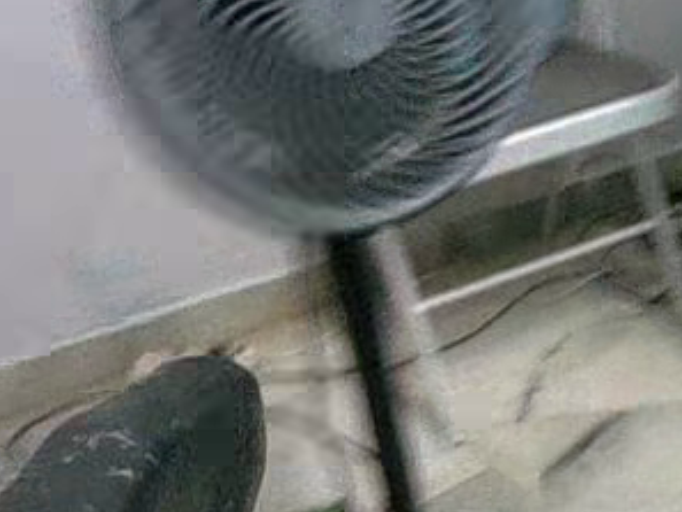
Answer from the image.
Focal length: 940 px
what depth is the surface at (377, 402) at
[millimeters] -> approx. 792mm
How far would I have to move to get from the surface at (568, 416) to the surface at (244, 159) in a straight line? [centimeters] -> approx. 75.5cm
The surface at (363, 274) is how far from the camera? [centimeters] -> approx. 73.3cm
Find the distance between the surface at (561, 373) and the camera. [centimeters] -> approx. 124.2cm
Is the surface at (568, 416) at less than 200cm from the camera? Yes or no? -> yes
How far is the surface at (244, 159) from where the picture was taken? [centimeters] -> approx. 54.6cm
